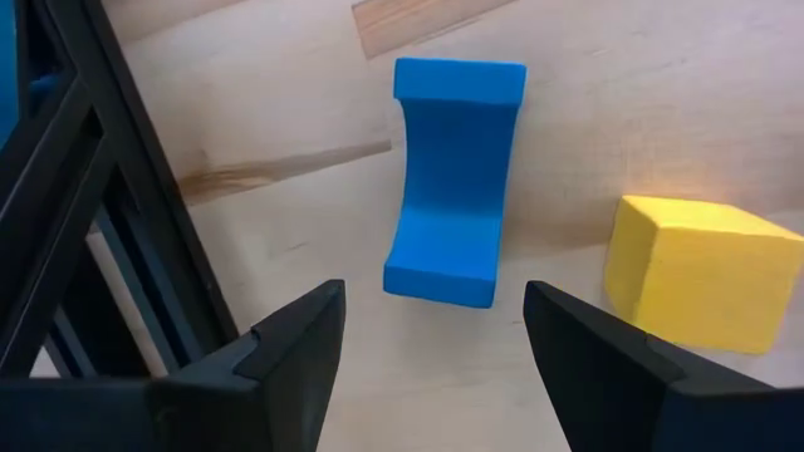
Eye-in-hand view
Asked which side of the yellow cube at (705, 263) the blue block at (465, 151) is on, which answer would be a lie, left or right?
right
If the yellow cube at (705, 263) is nudged a bit to the right in the camera view, does the horizontal gap between it and the blue block at (465, 151) shrink?
no
